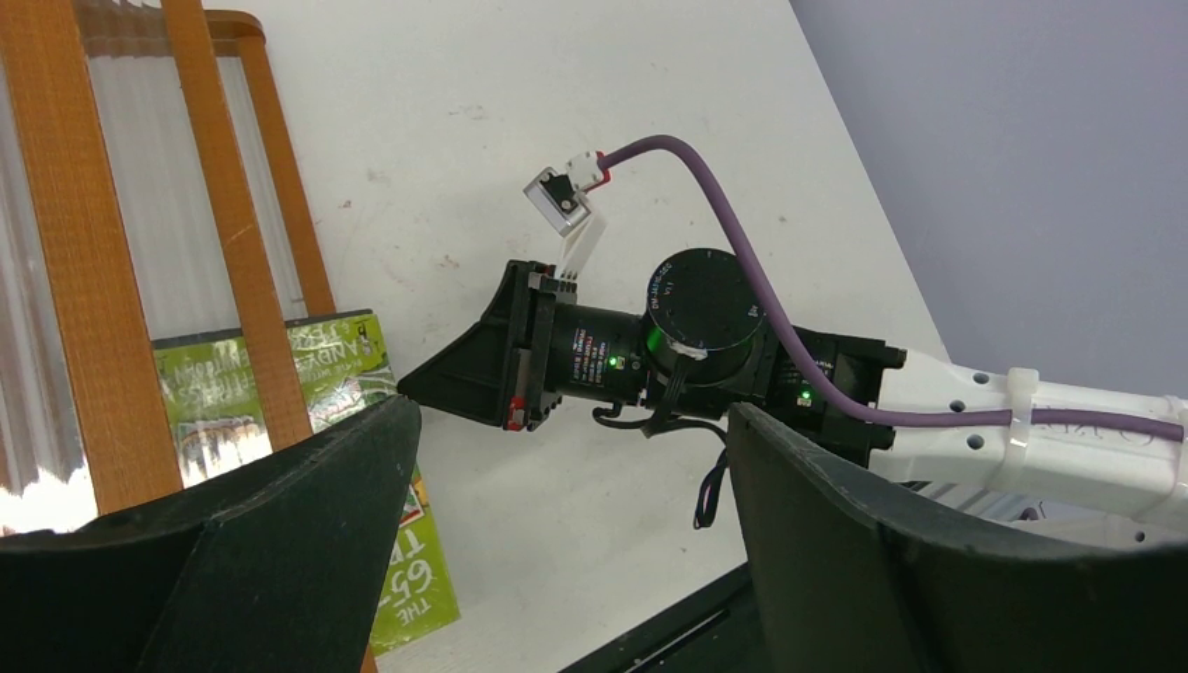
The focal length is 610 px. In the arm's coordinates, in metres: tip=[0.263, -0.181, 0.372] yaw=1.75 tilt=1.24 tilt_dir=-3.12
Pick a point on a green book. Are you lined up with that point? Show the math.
Green book: pixel (339, 354)
Going straight down, the gripper lands at: (387, 499)
Gap right in the picture ≈ -0.050 m
Gap up in the picture ≈ 0.079 m
Picture right, in the arm's axes = (cos(yaw), sin(yaw)) = (cos(1.75), sin(1.75)) = (-0.178, 0.984)
Picture up, in the arm's axes = (-sin(yaw), cos(yaw)) = (-0.984, -0.178)
Move = gap right × picture right + gap up × picture up = -0.050 × (-0.178, 0.984) + 0.079 × (-0.984, -0.178) = (-0.069, -0.063) m
Goal = tip + move = (0.263, -0.181) + (-0.069, -0.063) = (0.194, -0.244) m
Distance to move = √((-0.069)² + (-0.063)²) = 0.093 m
Lined up (within 0.02 m)? 0.093 ≥ 0.02, so no
